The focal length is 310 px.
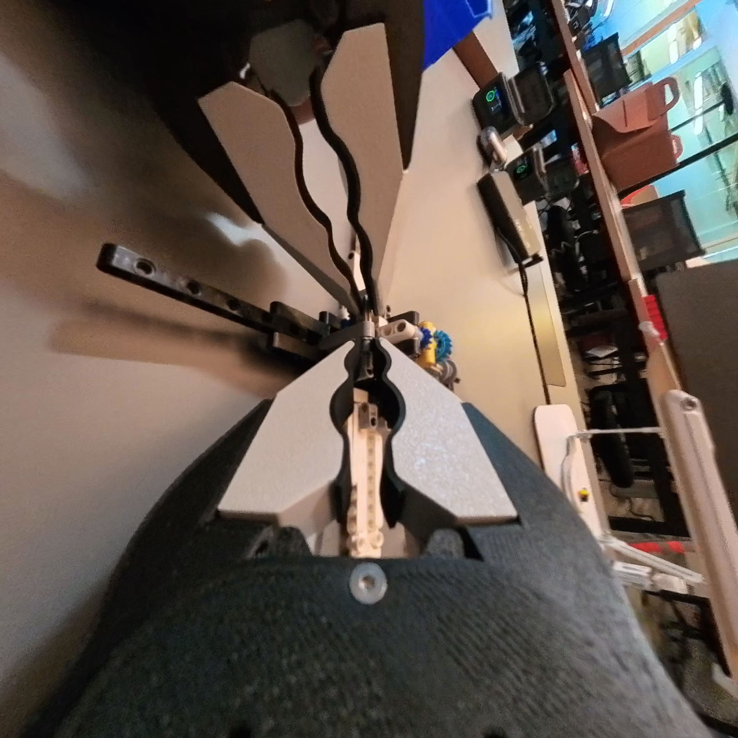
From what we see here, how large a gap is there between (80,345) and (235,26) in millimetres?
117

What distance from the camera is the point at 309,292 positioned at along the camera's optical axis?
0.192 m

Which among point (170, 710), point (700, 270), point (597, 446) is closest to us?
point (170, 710)

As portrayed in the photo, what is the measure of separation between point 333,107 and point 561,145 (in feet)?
7.760

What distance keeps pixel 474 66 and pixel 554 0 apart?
2037 mm

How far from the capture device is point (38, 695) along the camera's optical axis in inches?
3.59

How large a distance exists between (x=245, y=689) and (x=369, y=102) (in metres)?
0.150

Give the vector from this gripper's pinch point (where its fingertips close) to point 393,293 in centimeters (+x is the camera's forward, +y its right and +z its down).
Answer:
(9.9, 2.0, -4.7)

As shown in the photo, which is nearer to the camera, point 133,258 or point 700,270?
point 133,258

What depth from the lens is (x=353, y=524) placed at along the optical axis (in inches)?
6.35

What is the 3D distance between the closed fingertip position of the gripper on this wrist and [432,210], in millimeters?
242

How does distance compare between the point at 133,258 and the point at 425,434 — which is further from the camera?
the point at 133,258

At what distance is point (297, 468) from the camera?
0.241 ft

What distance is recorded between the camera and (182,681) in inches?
1.59

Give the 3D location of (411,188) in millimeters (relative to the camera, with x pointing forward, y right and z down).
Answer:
(306, 42, -178)

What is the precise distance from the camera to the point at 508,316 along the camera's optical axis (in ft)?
1.347

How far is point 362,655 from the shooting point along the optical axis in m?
0.043

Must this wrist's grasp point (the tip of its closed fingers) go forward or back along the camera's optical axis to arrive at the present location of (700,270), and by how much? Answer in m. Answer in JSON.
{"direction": "forward", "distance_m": 0.157}

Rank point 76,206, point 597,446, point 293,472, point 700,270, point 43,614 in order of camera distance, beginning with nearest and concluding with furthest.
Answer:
point 293,472, point 43,614, point 76,206, point 700,270, point 597,446

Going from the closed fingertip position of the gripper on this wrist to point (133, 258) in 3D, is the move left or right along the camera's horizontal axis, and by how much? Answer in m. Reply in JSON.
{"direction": "left", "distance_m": 0.081}

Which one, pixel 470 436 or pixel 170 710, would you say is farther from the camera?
pixel 470 436

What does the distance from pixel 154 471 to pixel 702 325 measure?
17.81 inches

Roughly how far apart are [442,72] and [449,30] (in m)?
0.244

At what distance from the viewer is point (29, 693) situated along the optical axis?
0.090m

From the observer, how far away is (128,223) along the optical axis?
0.436ft

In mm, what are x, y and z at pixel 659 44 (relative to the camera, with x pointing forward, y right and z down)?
(4493, 4214, -4716)

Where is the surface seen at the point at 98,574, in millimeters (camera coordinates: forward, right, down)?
(105, -92, 69)
